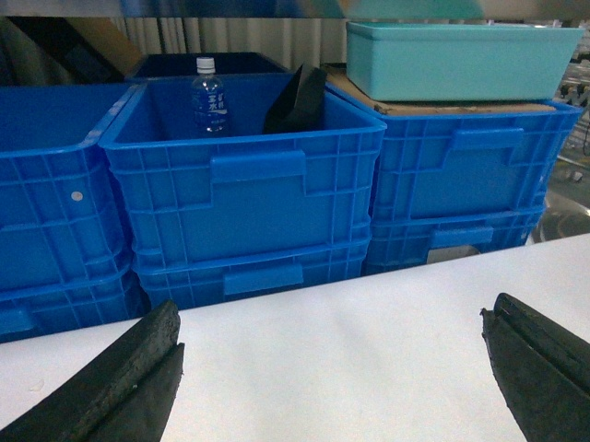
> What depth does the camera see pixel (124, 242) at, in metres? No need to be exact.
Approximately 0.44 m.
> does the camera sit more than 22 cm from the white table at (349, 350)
Yes
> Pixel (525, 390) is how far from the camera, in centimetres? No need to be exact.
Maybe 9 cm.
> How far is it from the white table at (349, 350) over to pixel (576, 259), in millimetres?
The distance is about 408 mm.
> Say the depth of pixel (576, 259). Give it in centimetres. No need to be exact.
57 cm.
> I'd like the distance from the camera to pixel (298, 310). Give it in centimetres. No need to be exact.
Somewhere near 46 cm.
